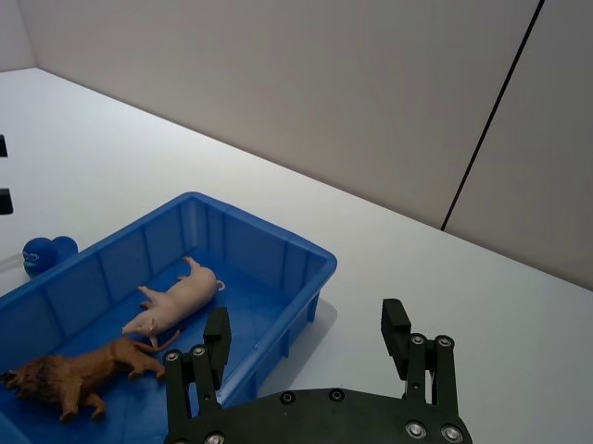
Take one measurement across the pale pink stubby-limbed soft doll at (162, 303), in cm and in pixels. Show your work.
True span ≈ 8.6 cm
Endpoints: (129, 332), (204, 267)
Span in the image = √((204 - 129)² + (332 - 267)²) = 99 px
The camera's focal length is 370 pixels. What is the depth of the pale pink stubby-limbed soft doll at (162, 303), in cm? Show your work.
Distance from the camera = focal length · true span / span in the image = 370 · 8.6 / 99 = 32.1 cm
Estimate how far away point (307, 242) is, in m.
0.337
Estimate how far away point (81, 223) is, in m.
0.446
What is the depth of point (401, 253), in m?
0.453
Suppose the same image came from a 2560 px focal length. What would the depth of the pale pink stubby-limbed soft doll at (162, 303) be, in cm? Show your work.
Distance from the camera = focal length · true span / span in the image = 2560 · 8.6 / 99 = 222.4 cm
